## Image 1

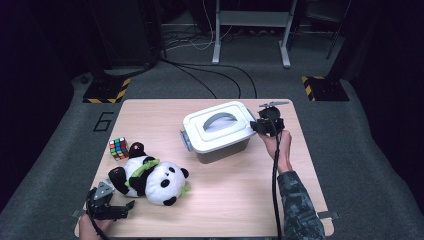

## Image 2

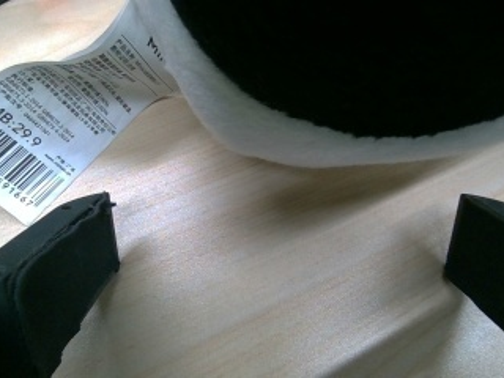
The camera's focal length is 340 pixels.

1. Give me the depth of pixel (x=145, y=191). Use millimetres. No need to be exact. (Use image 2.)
Relative to the camera, pixel (x=145, y=191) sits at a depth of 108 mm.
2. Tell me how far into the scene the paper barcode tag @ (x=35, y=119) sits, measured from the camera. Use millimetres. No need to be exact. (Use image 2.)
The photo places the paper barcode tag @ (x=35, y=119) at a depth of 101 mm.
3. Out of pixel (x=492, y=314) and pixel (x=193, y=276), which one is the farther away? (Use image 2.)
Looking at pixel (x=492, y=314) and pixel (x=193, y=276), the one further back is pixel (x=193, y=276).
